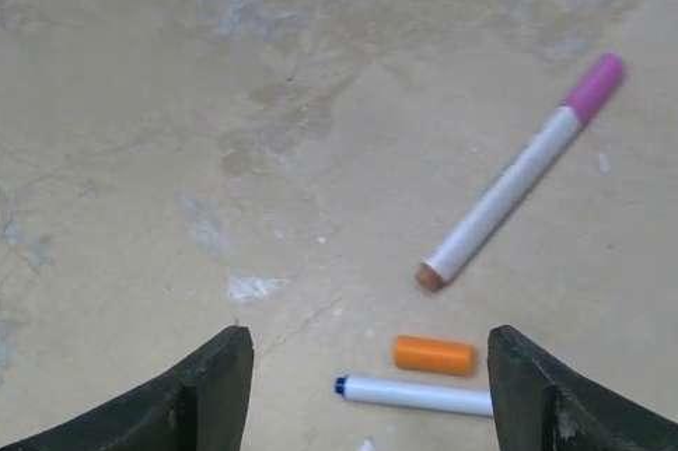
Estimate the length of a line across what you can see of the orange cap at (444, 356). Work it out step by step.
Physical span ≈ 3.2 cm
Edge pixels: (392, 351), (474, 360)
Span in pixels = √((474 − 392)² + (360 − 351)²) = 82 px
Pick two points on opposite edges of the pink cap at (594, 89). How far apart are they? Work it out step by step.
Physical span ≈ 3.0 cm
Edge pixels: (575, 113), (620, 58)
Span in pixels = √((620 − 575)² + (113 − 58)²) = 71 px
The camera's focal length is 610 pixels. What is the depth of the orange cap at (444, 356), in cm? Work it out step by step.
Distance from the camera = focal length × physical span ÷ span in pixels = 610 × 3.2 ÷ 82 = 23.8 cm
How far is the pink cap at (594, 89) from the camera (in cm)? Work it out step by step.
Distance from the camera = focal length × physical span ÷ span in pixels = 610 × 3.0 ÷ 71 = 25.8 cm
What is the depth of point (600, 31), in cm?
26.1
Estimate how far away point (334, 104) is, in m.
0.283
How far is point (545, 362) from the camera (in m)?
0.116
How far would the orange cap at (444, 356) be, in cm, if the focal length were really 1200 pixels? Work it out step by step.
Distance from the camera = focal length × physical span ÷ span in pixels = 1200 × 3.2 ÷ 82 = 46.8 cm
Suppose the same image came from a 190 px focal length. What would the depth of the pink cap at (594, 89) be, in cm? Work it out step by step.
Distance from the camera = focal length × physical span ÷ span in pixels = 190 × 3.0 ÷ 71 = 8.0 cm
